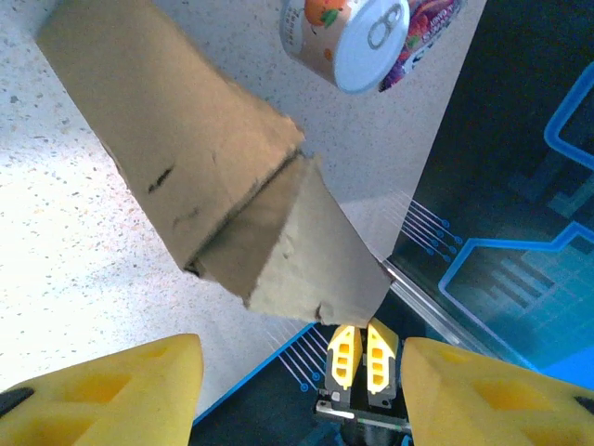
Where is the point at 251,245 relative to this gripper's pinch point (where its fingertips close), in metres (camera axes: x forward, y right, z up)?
(0.017, -0.015, 0.027)

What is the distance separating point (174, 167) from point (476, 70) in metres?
0.53

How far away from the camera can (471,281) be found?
77.4 centimetres

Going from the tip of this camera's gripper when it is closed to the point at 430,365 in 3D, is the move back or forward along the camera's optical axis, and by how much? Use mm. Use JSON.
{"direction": "back", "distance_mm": 20}

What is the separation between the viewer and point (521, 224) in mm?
599

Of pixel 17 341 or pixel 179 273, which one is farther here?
pixel 179 273

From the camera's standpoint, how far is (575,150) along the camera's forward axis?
471 mm

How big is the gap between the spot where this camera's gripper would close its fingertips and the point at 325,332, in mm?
858

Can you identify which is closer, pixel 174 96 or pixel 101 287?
pixel 174 96

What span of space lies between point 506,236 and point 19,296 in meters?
0.69

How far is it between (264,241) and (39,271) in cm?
24.4

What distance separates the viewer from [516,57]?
46.4cm

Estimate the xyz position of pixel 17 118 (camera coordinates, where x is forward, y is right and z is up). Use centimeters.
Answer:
(19.6, -15.3, 5.7)

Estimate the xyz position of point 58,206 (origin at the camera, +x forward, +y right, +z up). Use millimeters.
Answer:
(245, -163, 11)

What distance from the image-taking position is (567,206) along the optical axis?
522mm

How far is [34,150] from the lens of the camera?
21.2 centimetres

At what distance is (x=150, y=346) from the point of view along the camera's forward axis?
0.273 feet

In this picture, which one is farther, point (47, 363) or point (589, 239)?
point (589, 239)

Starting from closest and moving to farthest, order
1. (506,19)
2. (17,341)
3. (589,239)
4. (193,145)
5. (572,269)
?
1. (193,145)
2. (17,341)
3. (506,19)
4. (589,239)
5. (572,269)

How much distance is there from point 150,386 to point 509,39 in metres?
0.56

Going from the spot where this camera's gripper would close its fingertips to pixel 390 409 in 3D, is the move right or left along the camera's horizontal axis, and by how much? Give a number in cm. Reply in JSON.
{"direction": "right", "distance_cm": 8.4}

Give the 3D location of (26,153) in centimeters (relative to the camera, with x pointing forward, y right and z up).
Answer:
(21.0, -15.9, 4.0)

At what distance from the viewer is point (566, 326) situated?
64.1 cm

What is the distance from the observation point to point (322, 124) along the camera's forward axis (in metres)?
0.39

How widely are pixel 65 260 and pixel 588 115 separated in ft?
1.92

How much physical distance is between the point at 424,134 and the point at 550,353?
51.0cm

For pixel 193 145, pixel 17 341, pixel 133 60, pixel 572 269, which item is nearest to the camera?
pixel 193 145
